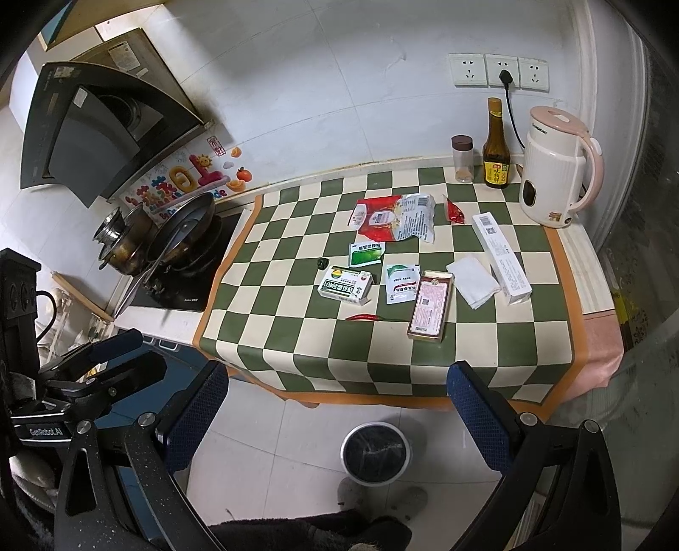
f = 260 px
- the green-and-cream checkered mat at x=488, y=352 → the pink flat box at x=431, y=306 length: 5.2 inches
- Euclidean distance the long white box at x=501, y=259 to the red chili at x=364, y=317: 11.4 inches
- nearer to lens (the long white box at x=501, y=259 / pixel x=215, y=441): the long white box at x=501, y=259
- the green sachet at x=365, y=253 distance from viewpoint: 23.4 inches
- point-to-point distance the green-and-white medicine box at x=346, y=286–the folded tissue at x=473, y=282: 10.0 inches
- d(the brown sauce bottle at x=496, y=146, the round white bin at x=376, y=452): 44.5 inches
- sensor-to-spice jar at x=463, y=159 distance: 22.4 inches
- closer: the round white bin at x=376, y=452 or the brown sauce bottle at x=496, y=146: the brown sauce bottle
